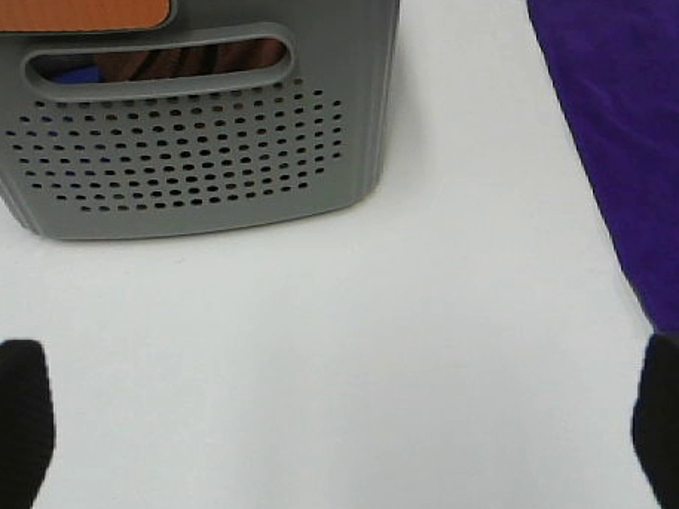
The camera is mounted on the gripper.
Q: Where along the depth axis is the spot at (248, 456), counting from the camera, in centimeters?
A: 37.2cm
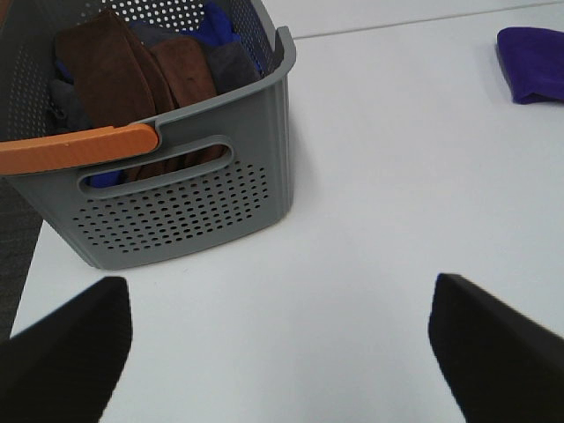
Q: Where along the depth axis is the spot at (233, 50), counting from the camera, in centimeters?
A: 54.9cm
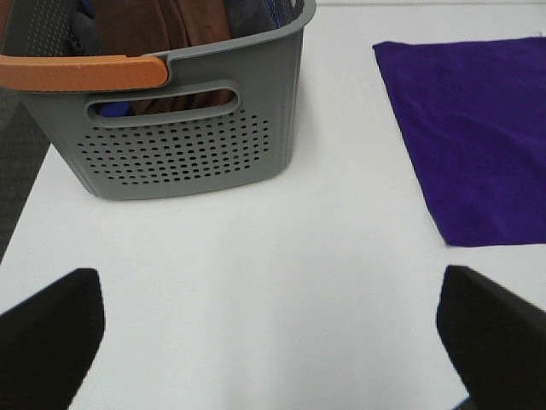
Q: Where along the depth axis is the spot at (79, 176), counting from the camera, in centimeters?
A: 41.6cm
